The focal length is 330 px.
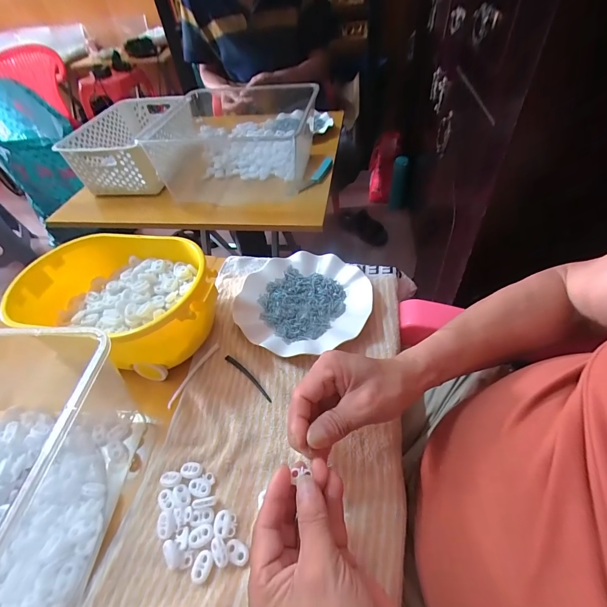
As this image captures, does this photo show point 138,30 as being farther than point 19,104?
Yes

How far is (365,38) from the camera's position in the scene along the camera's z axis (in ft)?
5.058

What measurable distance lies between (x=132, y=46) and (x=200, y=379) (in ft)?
6.645

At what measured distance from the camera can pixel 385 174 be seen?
1.462 m

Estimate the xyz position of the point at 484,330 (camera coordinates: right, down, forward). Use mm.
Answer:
(187, 28, 339)

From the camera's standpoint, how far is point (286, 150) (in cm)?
75.5

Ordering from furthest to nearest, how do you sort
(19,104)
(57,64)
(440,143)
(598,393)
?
(57,64)
(19,104)
(440,143)
(598,393)

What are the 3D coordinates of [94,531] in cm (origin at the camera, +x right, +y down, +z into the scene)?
(-18.9, 20.7, 29.7)

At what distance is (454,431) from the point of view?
11.54 inches

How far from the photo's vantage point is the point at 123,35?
2.097 meters

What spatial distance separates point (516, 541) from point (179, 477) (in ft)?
0.930

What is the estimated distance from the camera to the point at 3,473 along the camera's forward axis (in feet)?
1.033

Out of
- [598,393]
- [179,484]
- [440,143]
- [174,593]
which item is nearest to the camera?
[598,393]

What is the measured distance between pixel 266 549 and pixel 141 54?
7.351ft

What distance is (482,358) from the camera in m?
0.338

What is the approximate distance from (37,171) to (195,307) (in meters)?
1.083

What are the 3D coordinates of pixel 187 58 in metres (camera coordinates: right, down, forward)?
(-0.401, -0.847, 1.136)

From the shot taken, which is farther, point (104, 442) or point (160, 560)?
point (104, 442)

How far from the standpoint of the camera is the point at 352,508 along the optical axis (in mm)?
297

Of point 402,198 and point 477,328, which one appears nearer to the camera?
point 477,328

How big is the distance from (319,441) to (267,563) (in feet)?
0.281

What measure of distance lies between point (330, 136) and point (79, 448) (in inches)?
34.33

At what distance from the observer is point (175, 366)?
41.2cm
